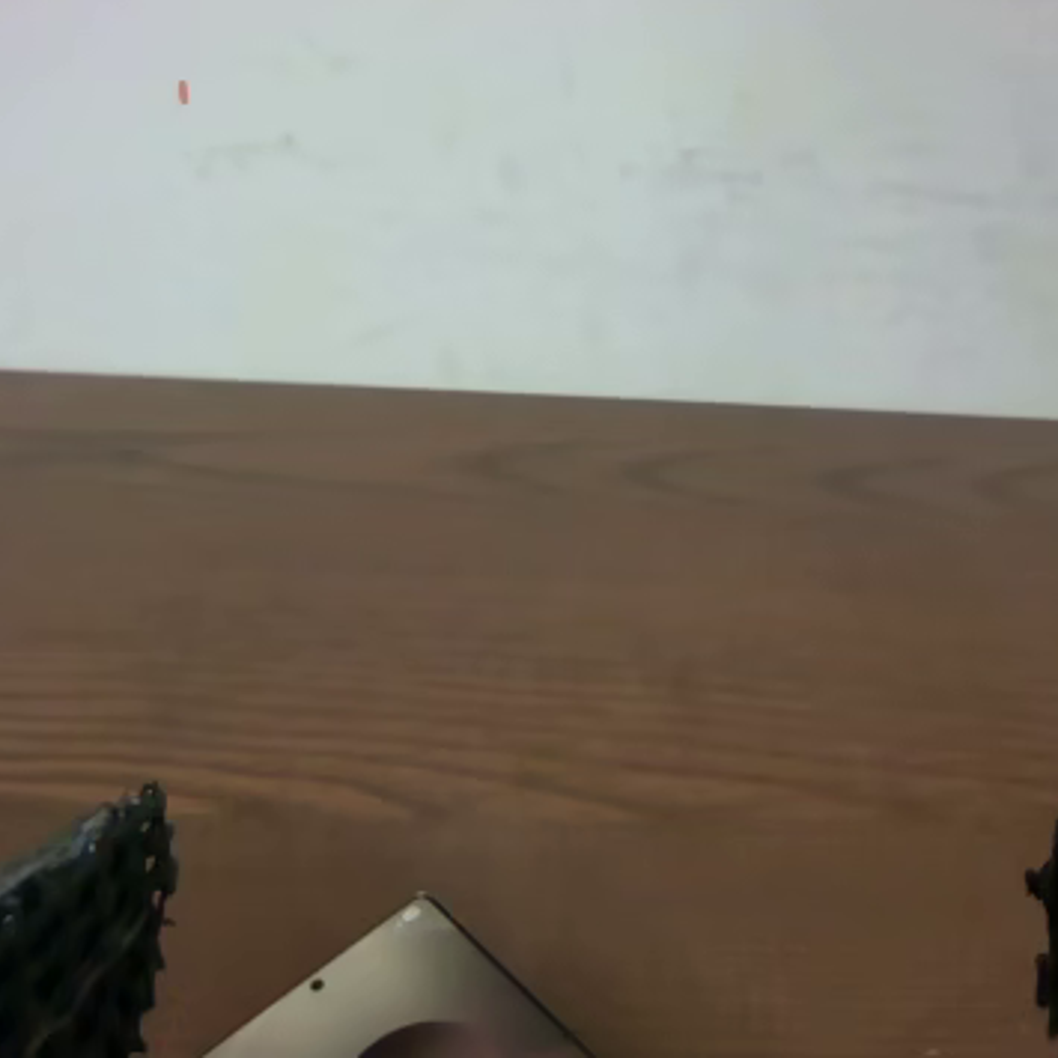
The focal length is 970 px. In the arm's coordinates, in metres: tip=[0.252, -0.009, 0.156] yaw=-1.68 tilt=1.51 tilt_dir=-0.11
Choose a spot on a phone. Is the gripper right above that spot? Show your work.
Phone: pixel (406, 987)
Spot straight below the gripper: below the picture
Error right in the picture ≈ -0.044 m
Error up in the picture ≈ 0.092 m
Picture right, in the arm's axes = (cos(yaw), sin(yaw)) = (cos(-1.68), sin(-1.68)) = (-0.109, -0.994)
Picture up, in the arm's axes = (-sin(yaw), cos(yaw)) = (0.994, -0.109)
Move = error right × picture right + error up × picture up = -0.044 × (-0.109, -0.994) + 0.092 × (0.994, -0.109) = (0.096, 0.034) m
Target = tip + move = (0.252, -0.009) + (0.096, 0.034) = (0.348, 0.025) m
Distance to move = √(0.096² + 0.034²) = 0.102 m
Lined up (within 0.02 m)? 0.102 ≥ 0.02, so no
